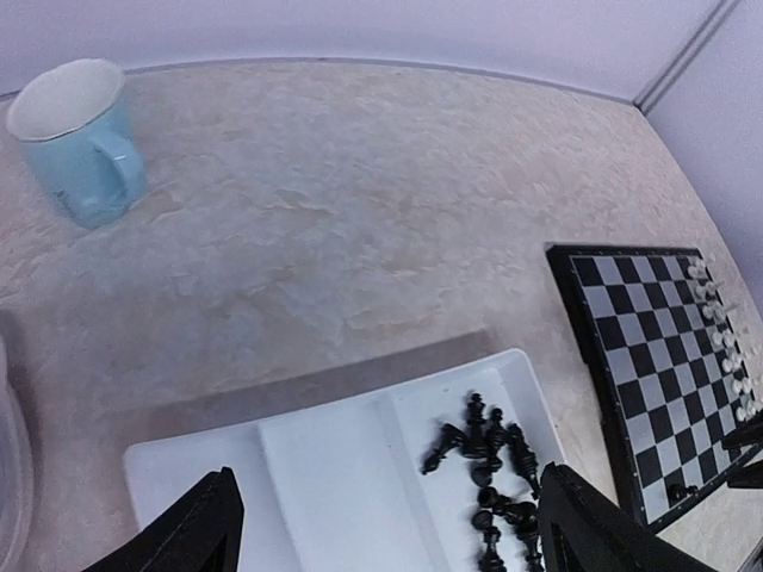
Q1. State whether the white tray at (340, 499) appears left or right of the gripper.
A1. left

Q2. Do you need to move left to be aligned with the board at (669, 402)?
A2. no

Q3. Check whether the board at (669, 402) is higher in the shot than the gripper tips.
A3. yes

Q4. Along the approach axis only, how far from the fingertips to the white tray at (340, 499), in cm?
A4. 9.4 cm

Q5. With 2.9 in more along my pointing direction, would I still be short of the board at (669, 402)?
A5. yes

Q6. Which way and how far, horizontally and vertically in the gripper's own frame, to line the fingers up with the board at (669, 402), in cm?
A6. right: 27.2 cm, down: 15.4 cm

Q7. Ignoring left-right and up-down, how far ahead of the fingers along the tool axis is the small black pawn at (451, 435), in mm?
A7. 133 mm

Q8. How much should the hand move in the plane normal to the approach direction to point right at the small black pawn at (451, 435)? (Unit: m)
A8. right: 0.045 m, down: 0.118 m

